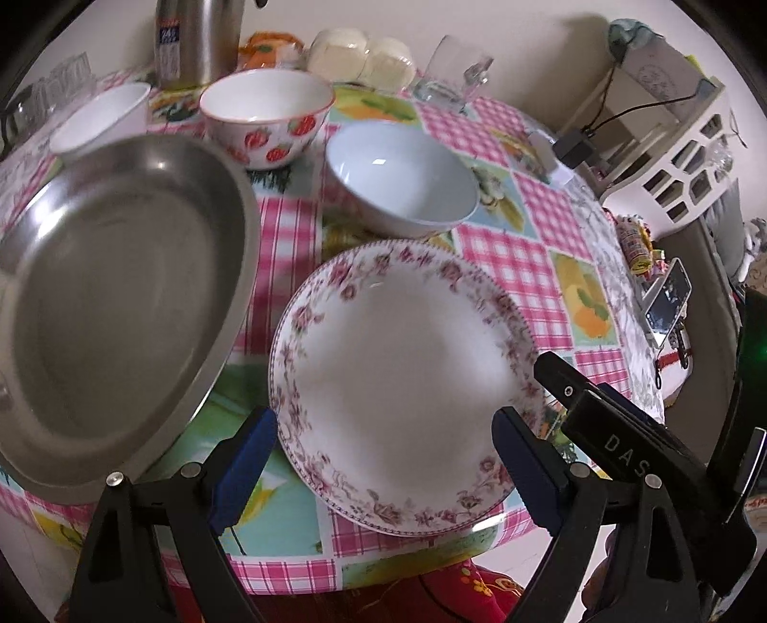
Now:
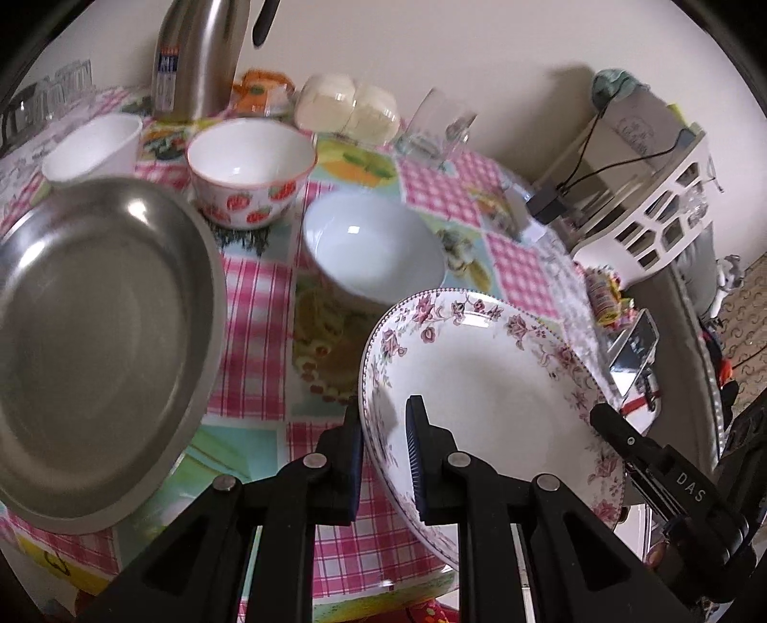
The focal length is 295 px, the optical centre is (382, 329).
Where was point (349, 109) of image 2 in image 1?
[363, 57]
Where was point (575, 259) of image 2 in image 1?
[605, 206]
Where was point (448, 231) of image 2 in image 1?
[476, 168]
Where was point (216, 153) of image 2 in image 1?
[230, 98]
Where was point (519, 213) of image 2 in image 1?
[545, 156]
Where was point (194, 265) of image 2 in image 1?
[213, 199]
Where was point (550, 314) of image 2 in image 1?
[584, 255]
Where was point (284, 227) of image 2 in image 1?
[306, 166]
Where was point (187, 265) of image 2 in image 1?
[206, 201]
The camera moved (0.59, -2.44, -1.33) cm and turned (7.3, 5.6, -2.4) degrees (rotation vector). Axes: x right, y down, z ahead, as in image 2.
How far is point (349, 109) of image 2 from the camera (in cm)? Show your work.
Same point in image 1: (363, 57)
Lens distortion: too large to triangulate
Depth ≈ 30.6 cm
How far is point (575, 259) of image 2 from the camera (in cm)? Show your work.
Same point in image 1: (605, 206)
Lens distortion: too large to triangulate
Depth ≈ 51.5 cm
